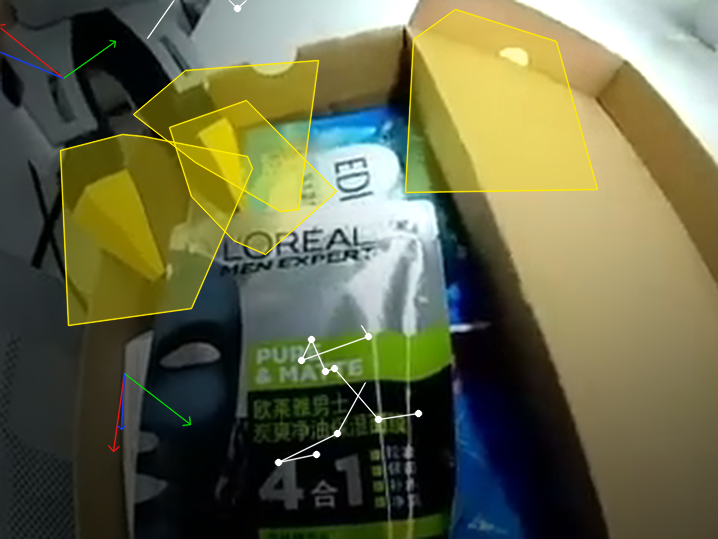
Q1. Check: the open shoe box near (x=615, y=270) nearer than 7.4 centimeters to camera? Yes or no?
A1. No

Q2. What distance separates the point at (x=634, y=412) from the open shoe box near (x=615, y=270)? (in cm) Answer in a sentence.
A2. A straight line from the point at (x=634, y=412) to the open shoe box near (x=615, y=270) would be 6.2 centimeters long.

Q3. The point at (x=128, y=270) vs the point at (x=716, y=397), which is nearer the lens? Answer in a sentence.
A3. Of the point at (x=128, y=270) and the point at (x=716, y=397), the shallower in depth is the point at (x=716, y=397).

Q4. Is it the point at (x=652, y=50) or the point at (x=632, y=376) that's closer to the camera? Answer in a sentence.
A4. When the point at (x=652, y=50) and the point at (x=632, y=376) are compared by distance to the camera, the closer is the point at (x=632, y=376).

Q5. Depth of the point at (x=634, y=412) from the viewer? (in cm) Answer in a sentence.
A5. The picture puts the point at (x=634, y=412) at a depth of 10.8 centimeters.

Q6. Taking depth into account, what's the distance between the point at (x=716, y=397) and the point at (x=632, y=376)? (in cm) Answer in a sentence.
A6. The point at (x=632, y=376) lies at a distance from the point at (x=716, y=397) of about 5.8 centimeters.

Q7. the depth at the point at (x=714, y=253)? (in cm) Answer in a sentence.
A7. From where the picture was taken, the point at (x=714, y=253) is about 18.8 centimeters away.

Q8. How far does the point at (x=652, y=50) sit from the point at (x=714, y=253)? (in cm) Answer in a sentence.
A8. A straight line from the point at (x=714, y=253) to the point at (x=652, y=50) would be 30.1 centimeters long.

